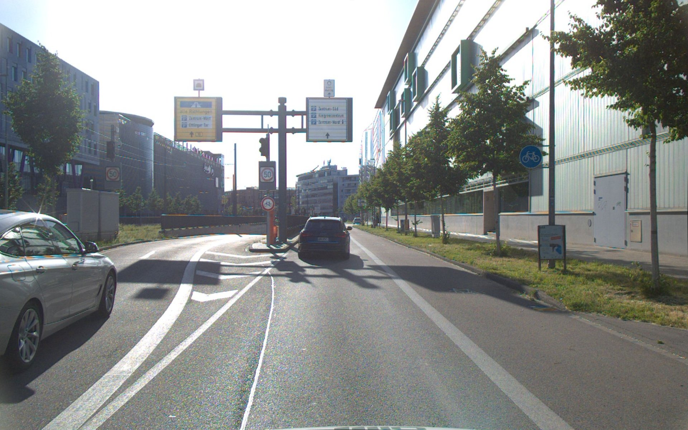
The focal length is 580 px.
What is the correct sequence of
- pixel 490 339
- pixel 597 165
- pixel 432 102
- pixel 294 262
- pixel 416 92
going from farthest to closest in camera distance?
pixel 416 92
pixel 432 102
pixel 597 165
pixel 294 262
pixel 490 339

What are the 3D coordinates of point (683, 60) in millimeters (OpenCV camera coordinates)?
(5429, -2342, 9409)

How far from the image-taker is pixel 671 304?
9.57m

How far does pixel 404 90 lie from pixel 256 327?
73.4 meters

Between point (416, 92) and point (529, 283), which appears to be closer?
point (529, 283)

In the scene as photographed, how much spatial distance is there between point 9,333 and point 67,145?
17.4 metres

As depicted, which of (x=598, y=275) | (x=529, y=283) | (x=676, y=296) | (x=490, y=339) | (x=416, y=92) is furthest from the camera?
(x=416, y=92)

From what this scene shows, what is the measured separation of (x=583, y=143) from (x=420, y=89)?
44.0 metres

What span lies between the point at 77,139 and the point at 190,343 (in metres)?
16.7

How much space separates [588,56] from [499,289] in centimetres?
498

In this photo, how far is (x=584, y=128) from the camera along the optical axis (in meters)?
24.9

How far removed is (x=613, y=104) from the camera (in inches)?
390

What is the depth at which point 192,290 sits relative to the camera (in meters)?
11.4

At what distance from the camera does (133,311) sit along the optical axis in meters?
8.88

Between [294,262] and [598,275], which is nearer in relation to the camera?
[598,275]

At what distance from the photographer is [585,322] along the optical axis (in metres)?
8.79

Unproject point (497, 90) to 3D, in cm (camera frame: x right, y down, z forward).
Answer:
(516, -404, 2019)

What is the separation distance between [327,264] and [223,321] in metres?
9.54

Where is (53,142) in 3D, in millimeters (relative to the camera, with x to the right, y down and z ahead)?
(-10690, -2357, 20866)

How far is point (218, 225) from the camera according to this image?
197 feet

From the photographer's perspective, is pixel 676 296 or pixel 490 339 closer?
pixel 490 339

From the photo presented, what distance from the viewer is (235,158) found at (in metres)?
70.0

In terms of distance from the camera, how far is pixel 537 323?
347 inches
